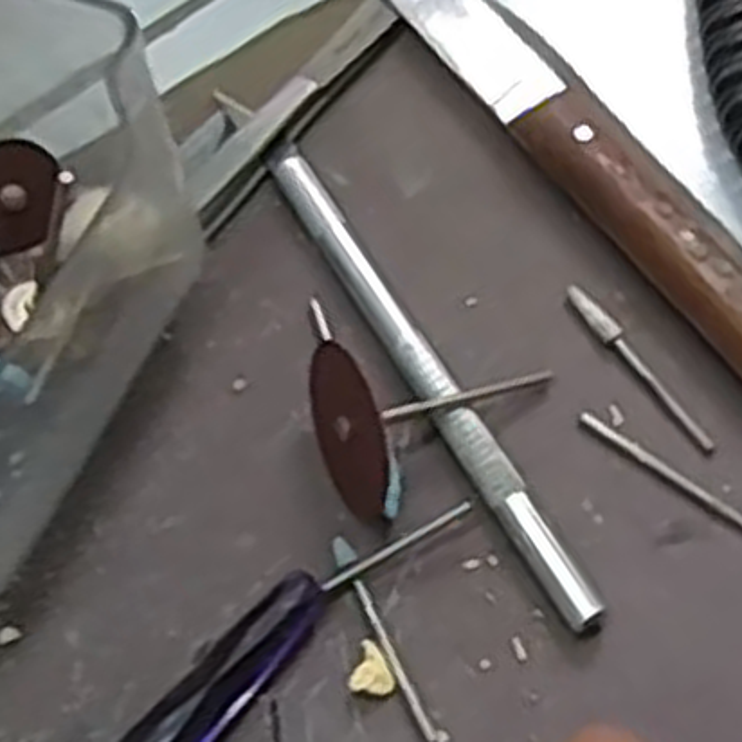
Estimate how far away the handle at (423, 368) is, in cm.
27.2
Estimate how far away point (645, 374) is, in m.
0.268
